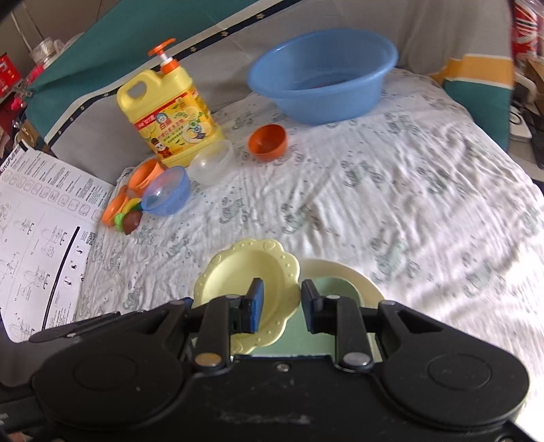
Which of these is closer to the viewer: the yellow detergent jug or the pale yellow scalloped plate?
the pale yellow scalloped plate
Is the breadth of the small orange bowl at pixel (267, 143) smaller than 2 inches? True or false?
false
Tell me how far into the scene the small orange bowl at pixel (267, 143) sits, measured from the camera. Give it in inches. A rough figure will do. Write numbers in words.
sixteen inches
Length of the straight line joining the small orange bowl at pixel (267, 143) and the yellow detergent jug at pixel (170, 115) (inches)? A rough figure will do. Write numbers in words.
eight inches
